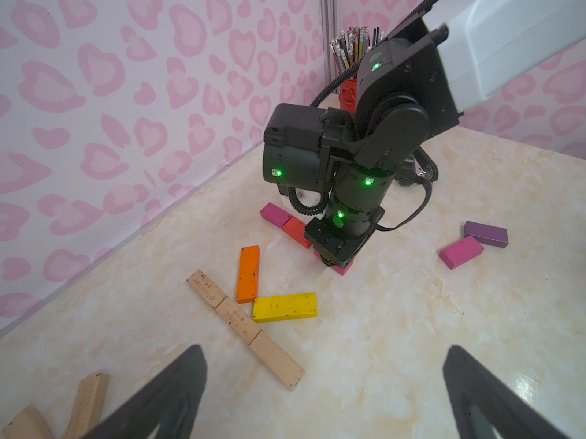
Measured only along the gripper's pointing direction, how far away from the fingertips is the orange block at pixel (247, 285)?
It's 0.229 m.

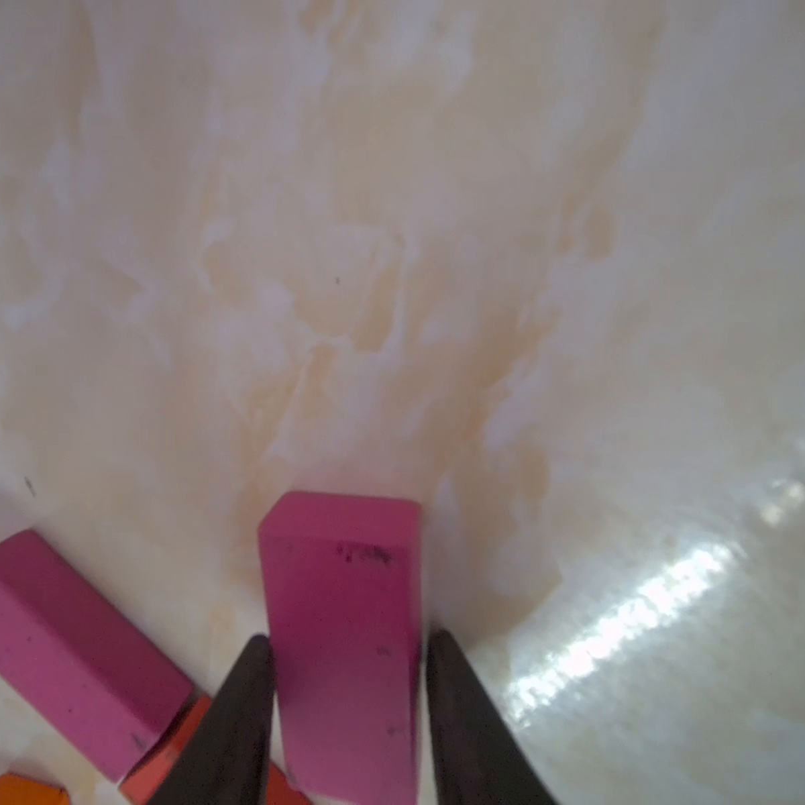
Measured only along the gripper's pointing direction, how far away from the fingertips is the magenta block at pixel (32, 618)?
It's 0.013 m.

